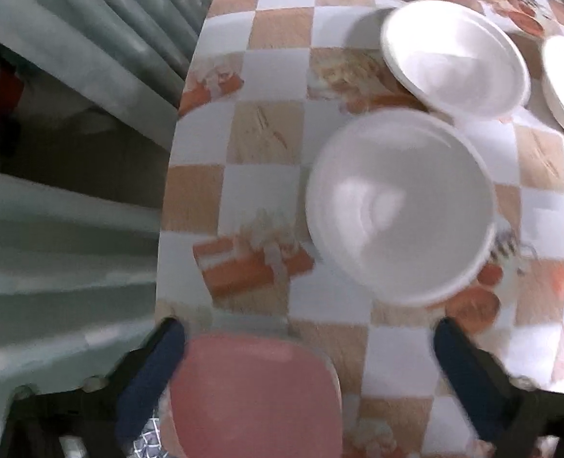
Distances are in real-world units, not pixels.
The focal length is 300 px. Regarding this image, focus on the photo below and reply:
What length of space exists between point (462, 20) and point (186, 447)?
43.3 centimetres

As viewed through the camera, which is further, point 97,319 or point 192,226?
point 97,319

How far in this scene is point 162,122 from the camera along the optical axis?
0.74 meters

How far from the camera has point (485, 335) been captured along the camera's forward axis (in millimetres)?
187

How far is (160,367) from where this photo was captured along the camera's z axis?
84 millimetres

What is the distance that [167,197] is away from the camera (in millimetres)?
253

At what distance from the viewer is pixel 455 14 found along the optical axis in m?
0.18

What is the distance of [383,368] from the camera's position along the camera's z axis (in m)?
0.20

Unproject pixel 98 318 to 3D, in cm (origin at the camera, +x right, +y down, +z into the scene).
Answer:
(-38.5, 17.9, 51.4)

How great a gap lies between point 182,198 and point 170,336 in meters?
0.18

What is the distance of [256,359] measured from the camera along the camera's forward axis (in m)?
0.20

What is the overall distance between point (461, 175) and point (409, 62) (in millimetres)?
104

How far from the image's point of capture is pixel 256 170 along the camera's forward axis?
23.9 centimetres

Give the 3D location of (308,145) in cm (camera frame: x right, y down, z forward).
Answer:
(2.1, -6.6, 23.2)

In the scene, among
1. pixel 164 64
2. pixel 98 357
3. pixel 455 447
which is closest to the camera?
pixel 455 447

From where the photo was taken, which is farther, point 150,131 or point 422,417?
point 150,131

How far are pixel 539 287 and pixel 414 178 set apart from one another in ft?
0.48

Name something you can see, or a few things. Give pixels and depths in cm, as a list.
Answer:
- checked tablecloth (268, 148): 23.8 cm
- pink square plate (258, 414): 19.0 cm
